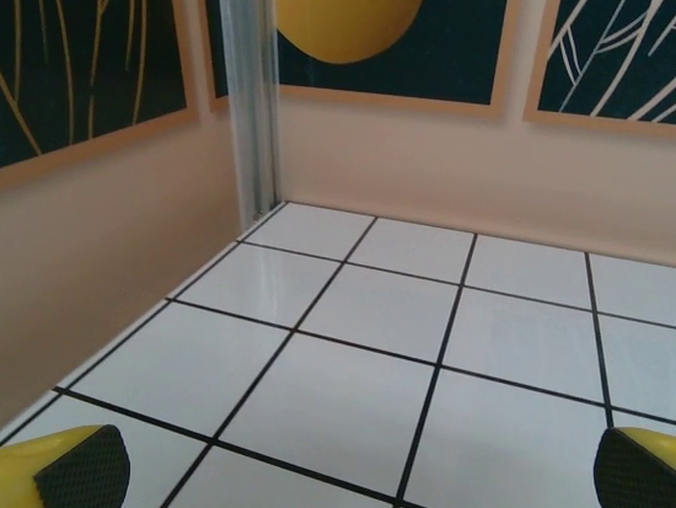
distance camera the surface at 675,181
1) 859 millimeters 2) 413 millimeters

2

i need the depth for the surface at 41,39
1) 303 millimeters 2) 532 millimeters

1

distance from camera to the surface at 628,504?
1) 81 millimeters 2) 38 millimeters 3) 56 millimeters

1

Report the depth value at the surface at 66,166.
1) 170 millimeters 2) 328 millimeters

2

